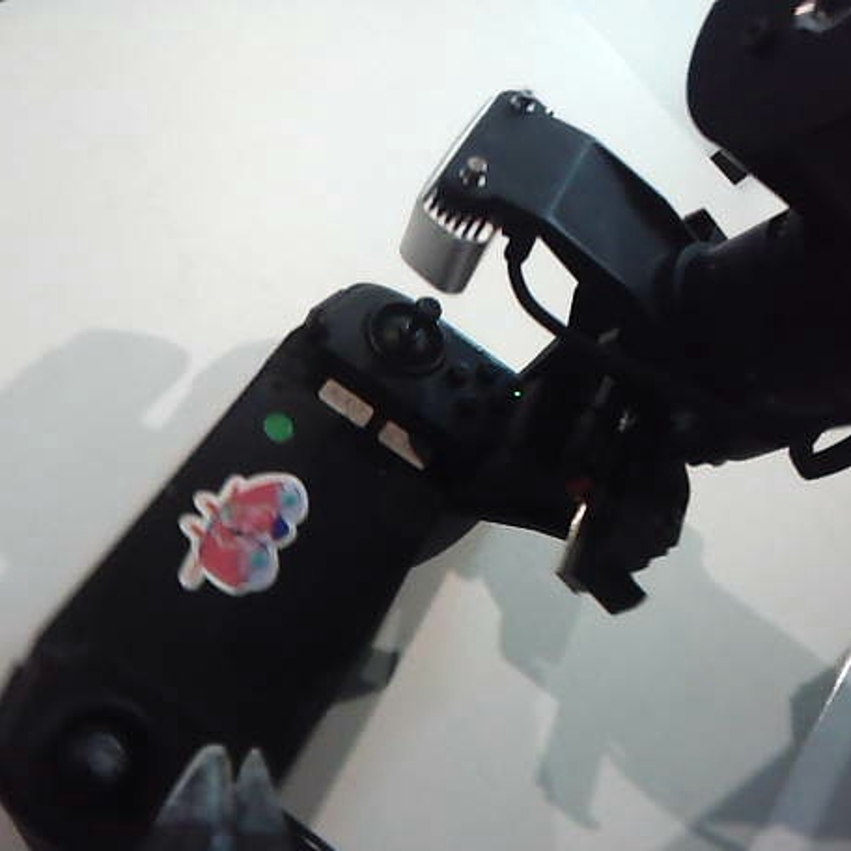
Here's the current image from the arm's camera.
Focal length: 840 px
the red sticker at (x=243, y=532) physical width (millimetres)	36
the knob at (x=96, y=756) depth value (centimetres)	22
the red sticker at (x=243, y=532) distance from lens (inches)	10
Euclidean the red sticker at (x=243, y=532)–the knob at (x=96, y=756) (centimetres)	8
